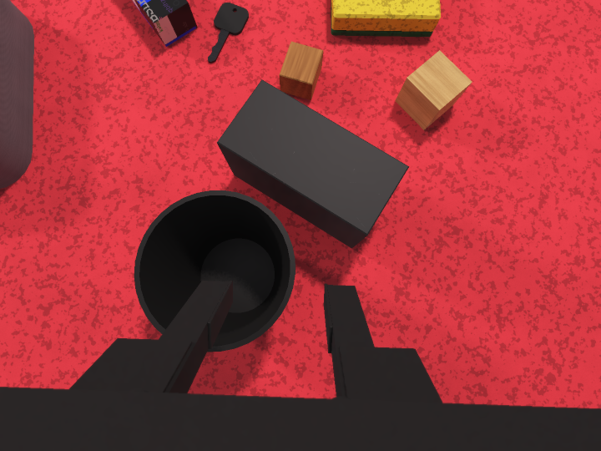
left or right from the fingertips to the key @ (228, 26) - left
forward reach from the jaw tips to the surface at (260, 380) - 10.4 cm
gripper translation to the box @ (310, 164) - right by 1.3 cm, up by 4.6 cm, forward by 9.8 cm
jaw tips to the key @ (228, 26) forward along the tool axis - 21.6 cm
